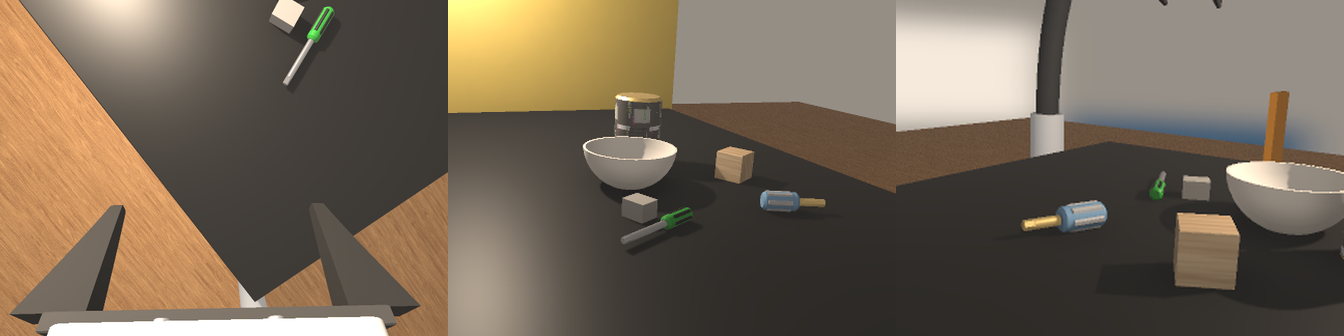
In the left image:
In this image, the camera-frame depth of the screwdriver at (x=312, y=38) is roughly thirty-three centimetres.
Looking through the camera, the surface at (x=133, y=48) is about thirty-five centimetres away.
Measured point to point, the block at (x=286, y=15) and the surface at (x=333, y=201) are twenty-six centimetres apart.
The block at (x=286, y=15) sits thirty-two centimetres from the camera.
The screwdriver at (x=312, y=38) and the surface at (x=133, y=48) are twenty-four centimetres apart.
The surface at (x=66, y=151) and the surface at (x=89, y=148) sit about nine centimetres from each other.
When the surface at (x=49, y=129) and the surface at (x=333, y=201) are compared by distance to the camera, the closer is the surface at (x=333, y=201).
